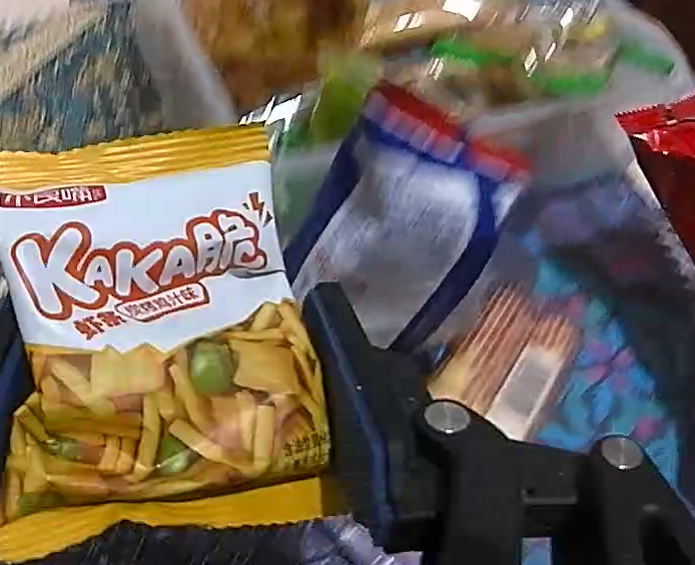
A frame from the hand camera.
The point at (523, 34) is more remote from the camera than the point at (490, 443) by 16.3 centimetres.
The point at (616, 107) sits 25.6 centimetres from the camera.
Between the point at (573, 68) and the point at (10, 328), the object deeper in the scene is the point at (573, 68).
